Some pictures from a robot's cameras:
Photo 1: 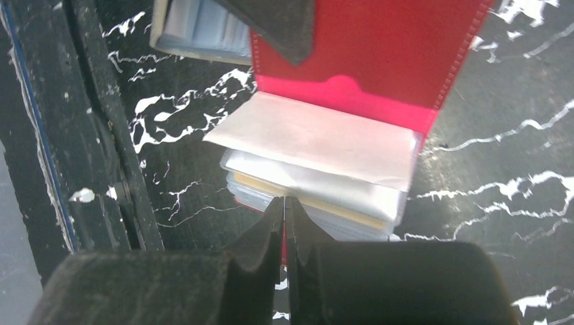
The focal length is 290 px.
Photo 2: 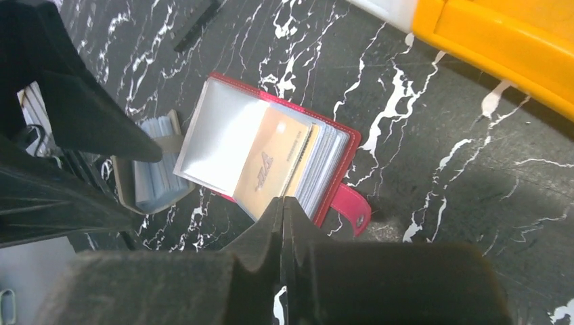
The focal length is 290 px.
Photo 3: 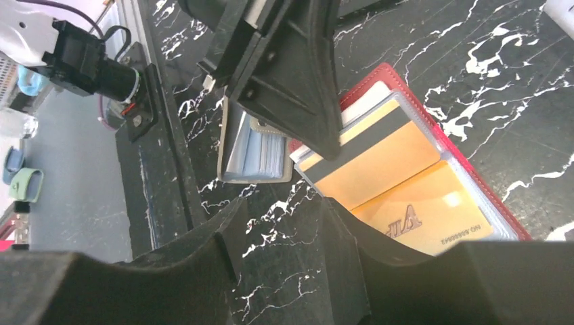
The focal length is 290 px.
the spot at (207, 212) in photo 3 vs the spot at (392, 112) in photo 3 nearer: The spot at (392, 112) in photo 3
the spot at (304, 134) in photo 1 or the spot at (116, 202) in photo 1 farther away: The spot at (116, 202) in photo 1
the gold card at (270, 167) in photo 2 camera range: 24cm
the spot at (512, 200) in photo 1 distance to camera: 16cm
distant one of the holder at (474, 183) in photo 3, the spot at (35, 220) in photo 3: The spot at (35, 220) in photo 3
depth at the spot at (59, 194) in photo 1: 27cm
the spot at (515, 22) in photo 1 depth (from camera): 15cm
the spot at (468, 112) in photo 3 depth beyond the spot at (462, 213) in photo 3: 4cm
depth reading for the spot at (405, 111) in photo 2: 21cm
